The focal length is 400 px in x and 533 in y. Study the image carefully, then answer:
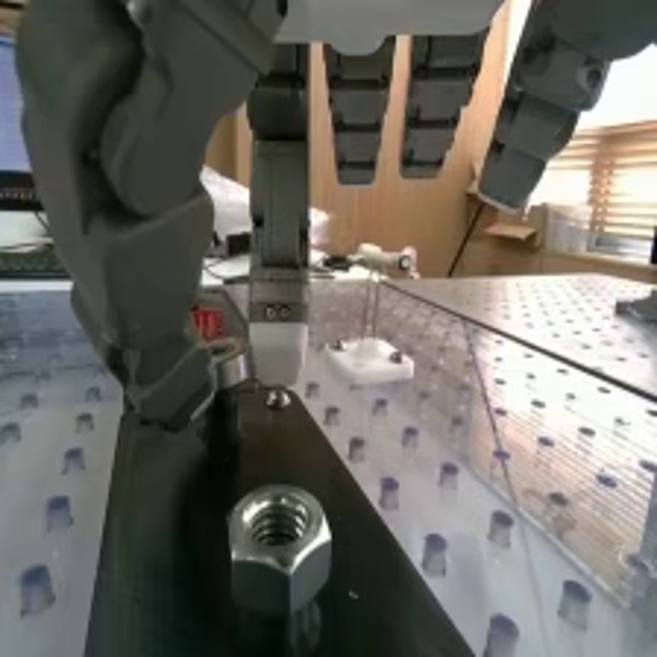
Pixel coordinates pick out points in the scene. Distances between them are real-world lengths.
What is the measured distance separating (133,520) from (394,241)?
2.922 meters

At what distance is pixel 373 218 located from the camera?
282.1 cm

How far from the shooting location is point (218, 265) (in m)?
0.893

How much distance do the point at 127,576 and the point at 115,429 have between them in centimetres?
8.2

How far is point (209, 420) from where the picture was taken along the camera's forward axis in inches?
5.72

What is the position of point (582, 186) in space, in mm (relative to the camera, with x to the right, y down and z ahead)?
(1696, -722, 2711)

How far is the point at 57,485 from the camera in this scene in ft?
0.415

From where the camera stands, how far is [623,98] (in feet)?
8.320

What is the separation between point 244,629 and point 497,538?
7.5 centimetres

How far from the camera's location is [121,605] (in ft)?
0.261

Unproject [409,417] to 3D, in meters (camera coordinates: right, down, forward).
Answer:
(0.033, 0.030, 0.176)

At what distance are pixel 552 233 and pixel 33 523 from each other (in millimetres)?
3023

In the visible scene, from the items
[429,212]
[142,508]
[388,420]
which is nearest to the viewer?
[142,508]

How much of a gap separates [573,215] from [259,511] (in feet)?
10.036

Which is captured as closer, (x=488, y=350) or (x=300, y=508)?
(x=300, y=508)

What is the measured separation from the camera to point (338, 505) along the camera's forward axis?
0.361 ft

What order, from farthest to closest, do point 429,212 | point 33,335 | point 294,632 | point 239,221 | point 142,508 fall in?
point 429,212
point 239,221
point 33,335
point 142,508
point 294,632

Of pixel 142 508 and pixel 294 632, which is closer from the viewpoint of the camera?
pixel 294 632

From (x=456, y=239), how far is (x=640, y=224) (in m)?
1.191

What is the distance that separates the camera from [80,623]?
0.286 feet

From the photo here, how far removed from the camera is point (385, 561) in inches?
3.71

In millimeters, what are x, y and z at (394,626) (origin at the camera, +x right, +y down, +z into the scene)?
(12, 45, 80)

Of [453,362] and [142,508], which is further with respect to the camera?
[453,362]
